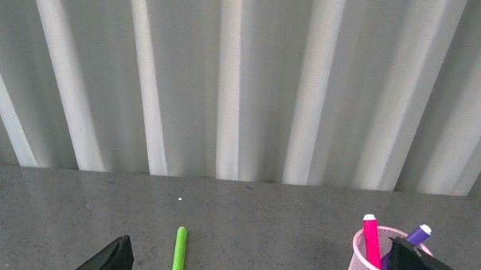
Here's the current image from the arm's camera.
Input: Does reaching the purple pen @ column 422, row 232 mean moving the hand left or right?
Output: My answer: right.
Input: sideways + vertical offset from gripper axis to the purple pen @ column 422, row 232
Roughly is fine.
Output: Go 8 inches to the right and 6 inches down.
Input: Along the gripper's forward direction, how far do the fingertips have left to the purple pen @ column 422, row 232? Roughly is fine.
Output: 8 inches or so.
